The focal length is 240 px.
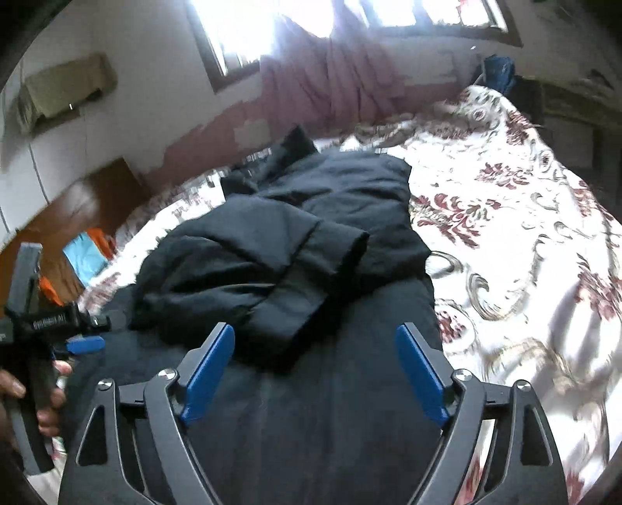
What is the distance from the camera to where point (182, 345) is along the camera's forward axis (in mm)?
191

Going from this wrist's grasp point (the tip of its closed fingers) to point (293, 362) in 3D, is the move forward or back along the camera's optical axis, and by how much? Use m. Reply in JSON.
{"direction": "forward", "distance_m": 0.025}

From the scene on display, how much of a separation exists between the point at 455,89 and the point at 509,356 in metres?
1.273

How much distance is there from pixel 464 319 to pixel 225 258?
22.1 centimetres

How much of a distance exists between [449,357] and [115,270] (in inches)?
27.84

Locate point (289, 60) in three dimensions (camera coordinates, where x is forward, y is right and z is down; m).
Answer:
(0.830, -0.111, -0.954)

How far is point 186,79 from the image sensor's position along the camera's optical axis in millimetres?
932

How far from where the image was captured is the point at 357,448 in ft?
0.337

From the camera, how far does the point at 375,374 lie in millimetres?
136

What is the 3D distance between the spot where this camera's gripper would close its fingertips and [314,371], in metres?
0.039

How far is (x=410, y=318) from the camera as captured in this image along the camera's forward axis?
0.529ft

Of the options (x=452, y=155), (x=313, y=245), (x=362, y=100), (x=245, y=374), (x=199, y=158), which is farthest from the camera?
(x=199, y=158)

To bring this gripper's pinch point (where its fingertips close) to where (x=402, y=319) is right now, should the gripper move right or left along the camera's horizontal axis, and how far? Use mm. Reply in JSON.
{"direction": "right", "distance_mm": 63}

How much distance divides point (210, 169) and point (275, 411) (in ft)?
4.764

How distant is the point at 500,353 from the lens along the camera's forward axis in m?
0.159

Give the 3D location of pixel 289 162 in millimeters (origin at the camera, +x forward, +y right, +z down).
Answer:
(429, -44, -190)

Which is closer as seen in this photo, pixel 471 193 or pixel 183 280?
pixel 183 280

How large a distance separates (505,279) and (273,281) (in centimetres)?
25.2

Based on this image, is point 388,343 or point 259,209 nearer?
point 388,343

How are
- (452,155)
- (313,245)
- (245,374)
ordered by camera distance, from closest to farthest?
(245,374) < (313,245) < (452,155)

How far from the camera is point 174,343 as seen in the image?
19.7 cm

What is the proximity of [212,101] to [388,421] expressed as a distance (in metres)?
1.472

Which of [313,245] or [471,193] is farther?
[471,193]

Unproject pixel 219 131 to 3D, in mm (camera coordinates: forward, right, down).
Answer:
(1134, -525, -737)

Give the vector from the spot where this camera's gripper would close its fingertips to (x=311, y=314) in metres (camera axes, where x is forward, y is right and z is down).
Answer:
(0.040, -0.002, 0.000)

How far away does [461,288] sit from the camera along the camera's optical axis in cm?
20.6

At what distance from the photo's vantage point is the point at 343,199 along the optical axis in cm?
24.6
